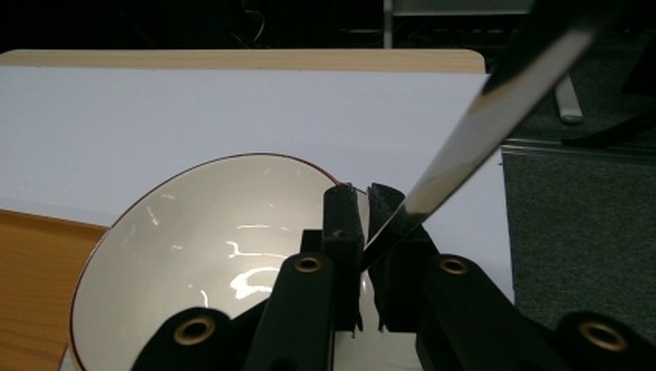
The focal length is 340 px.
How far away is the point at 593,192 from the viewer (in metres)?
1.06

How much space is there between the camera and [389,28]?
60.65 inches

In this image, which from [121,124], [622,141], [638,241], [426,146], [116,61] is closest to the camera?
[426,146]

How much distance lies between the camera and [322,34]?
1.52m

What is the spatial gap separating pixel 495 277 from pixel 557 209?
3.446ft

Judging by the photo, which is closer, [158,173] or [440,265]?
[440,265]

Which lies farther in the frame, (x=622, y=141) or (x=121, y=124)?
(x=622, y=141)

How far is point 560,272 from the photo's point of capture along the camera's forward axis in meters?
0.90

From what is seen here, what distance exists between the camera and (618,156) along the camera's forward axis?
1142 millimetres

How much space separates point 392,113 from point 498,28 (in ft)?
5.81

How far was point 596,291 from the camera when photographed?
0.85 meters

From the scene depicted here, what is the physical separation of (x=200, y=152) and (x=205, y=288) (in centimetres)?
15.6

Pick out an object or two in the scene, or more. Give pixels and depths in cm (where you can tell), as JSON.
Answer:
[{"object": "spoon", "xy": [471, 132]}, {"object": "bowl", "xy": [209, 262], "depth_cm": 17.9}]

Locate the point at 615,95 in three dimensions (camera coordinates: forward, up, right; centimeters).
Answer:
(137.2, 37.2, 118.2)

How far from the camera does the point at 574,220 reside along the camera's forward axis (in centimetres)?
100.2

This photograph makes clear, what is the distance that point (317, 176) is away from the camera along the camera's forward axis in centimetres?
16.1

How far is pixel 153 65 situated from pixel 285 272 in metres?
0.52

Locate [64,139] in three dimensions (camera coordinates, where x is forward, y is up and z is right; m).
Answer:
(0.343, 0.047, -0.271)
